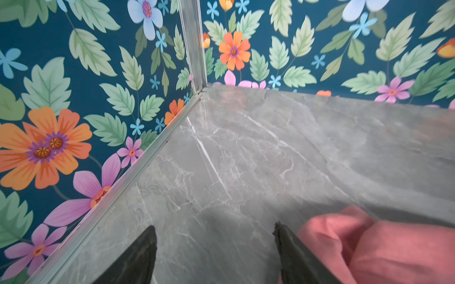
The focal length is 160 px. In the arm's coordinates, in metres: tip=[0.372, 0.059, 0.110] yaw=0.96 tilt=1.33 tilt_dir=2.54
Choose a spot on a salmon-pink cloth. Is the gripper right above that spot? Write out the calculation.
Salmon-pink cloth: at (370, 251)
Going straight down, the gripper lands at: (222, 278)
Offset right in the picture ≈ 0.108 m
Offset up in the picture ≈ 0.000 m
Picture right, in the arm's axes = (cos(yaw), sin(yaw)) = (cos(0.96), sin(0.96)) = (0.574, 0.819)
Picture up, in the arm's axes = (-sin(yaw), cos(yaw)) = (-0.819, 0.574)
Move = offset right × picture right + offset up × picture up = 0.108 × (0.574, 0.819) + 0.000 × (-0.819, 0.574) = (0.062, 0.088) m
Goal = tip + move = (0.372, 0.059) + (0.062, 0.088) = (0.434, 0.147) m
Distance to move = √(0.062² + 0.088²) = 0.108 m
Lined up (within 0.02 m)? 0.108 ≥ 0.02, so no
